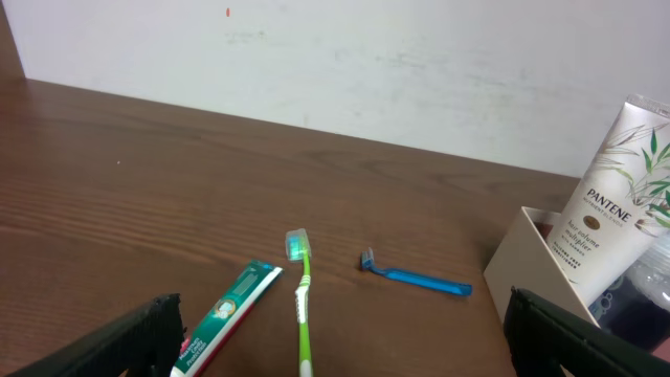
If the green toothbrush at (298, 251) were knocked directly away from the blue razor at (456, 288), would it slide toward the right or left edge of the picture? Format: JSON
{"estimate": "left"}
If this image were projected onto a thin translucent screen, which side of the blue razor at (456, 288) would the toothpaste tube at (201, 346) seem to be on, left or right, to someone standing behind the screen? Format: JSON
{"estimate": "right"}
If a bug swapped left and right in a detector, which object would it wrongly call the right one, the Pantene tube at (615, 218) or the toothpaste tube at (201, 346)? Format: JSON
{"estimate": "the toothpaste tube"}
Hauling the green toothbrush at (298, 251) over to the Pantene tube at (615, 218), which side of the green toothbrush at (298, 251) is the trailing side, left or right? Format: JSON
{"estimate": "left"}
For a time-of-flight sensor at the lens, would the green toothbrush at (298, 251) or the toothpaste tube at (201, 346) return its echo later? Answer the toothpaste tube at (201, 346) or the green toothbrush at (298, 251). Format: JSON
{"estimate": "the green toothbrush"}
